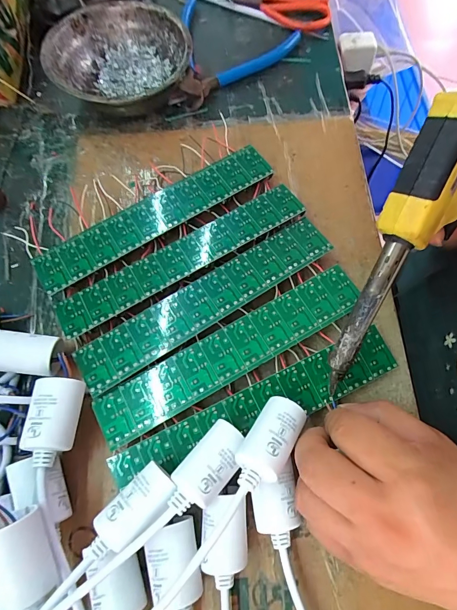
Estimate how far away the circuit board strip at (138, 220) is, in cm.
28.7
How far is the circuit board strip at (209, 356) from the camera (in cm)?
24.7
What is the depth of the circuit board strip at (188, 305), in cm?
25.6
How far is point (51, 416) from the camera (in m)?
0.206
